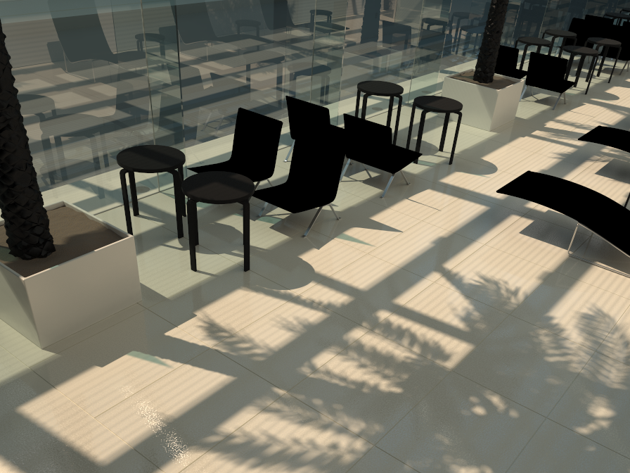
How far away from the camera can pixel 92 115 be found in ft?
21.7

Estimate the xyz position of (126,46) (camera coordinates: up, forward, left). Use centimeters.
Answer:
(189, 672, 192)

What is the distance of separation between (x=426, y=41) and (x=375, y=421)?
8278mm

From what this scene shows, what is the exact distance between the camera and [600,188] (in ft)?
28.6

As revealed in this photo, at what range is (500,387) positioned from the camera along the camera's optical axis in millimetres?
4776

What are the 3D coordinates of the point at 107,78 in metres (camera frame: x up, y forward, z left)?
(1.57, 6.65, 2.11)

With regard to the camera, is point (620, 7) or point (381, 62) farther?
point (620, 7)

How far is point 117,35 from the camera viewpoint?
6.61m

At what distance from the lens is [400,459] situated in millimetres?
4020

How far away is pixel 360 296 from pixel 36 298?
281cm

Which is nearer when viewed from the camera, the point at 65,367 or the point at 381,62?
the point at 65,367

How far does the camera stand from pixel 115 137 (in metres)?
6.93

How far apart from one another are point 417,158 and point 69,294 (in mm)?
5568

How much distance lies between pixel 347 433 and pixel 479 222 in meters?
4.02

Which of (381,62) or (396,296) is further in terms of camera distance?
(381,62)

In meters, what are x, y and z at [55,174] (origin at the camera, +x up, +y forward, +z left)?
(0.61, 6.48, 2.63)

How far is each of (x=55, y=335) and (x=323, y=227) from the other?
322 cm

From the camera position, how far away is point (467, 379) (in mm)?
4844

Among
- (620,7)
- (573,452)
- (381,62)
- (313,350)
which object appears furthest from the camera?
(620,7)

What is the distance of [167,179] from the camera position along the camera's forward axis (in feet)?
24.4

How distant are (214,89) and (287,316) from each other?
3.55 m

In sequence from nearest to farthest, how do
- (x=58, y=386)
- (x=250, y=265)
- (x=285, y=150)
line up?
(x=58, y=386), (x=250, y=265), (x=285, y=150)

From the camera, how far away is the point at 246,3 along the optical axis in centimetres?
786
